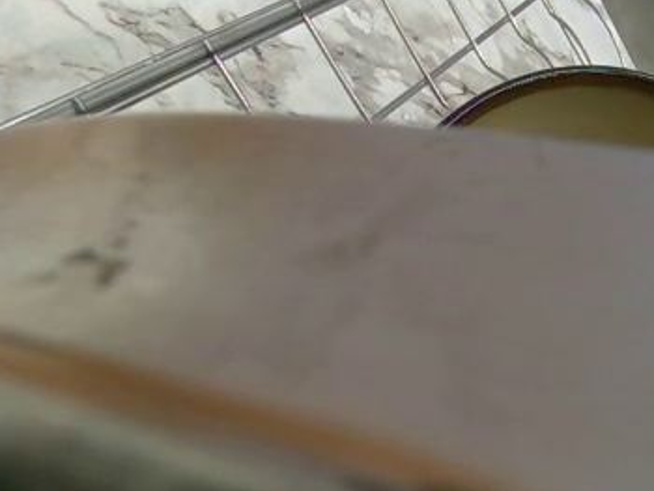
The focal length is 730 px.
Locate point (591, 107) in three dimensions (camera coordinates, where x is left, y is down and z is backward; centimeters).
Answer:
(-6.5, -3.4, -17.1)

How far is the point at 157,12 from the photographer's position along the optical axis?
23.3 centimetres

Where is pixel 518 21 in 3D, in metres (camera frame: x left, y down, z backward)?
(-0.108, -0.126, -0.396)

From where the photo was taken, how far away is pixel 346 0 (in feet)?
0.972

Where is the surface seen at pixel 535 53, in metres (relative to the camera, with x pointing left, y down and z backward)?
(-0.118, -0.110, -0.401)

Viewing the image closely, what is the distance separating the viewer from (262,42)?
0.261m

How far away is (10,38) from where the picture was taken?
0.201 metres

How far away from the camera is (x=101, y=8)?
0.723ft

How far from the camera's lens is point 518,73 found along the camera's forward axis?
38.1 cm

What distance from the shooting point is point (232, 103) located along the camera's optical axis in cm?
24.5

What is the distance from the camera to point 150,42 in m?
0.229

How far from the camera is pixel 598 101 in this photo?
0.170m
